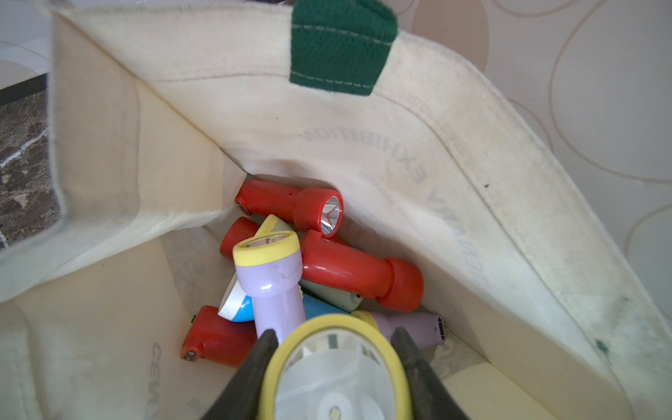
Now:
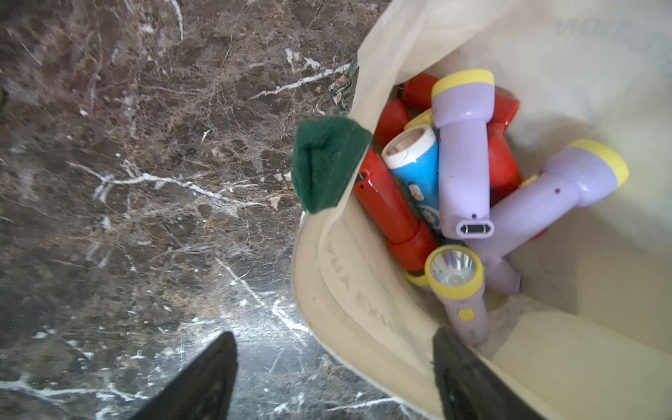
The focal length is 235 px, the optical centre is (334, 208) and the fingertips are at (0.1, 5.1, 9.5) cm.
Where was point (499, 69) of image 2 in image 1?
[303, 166]
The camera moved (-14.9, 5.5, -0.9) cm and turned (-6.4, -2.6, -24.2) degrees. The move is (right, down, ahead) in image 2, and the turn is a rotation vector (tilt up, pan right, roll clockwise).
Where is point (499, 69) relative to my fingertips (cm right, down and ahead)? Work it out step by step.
Match in image 1: (303, 166)
Lens distortion: small
With the camera's turn undone = (303, 166) rotated by (6.4, 2.6, 24.2) degrees = (339, 132)
Shift in x = 339 − 499 = -160 px
Pixels from centre = 339 − 334 = 5 px
Depth = (focal length × move right − pixels from centre × move ahead) ÷ shift = (235 × (-14.9) − 5 × (-0.9)) ÷ (-160) = (-3501.5 − (-4.5)) ÷ (-160) = -3497 ÷ (-160) = 21.9 cm
Right of the camera ≈ 15.4 cm
Down from the camera ≈ -12.1 cm
Offset = (right, down, depth) − fingertips = (15.4, -12.1, 21.9) − (0.1, 5.1, 9.5) = (15.3, -17.2, 12.4) cm
Between the fingers? no
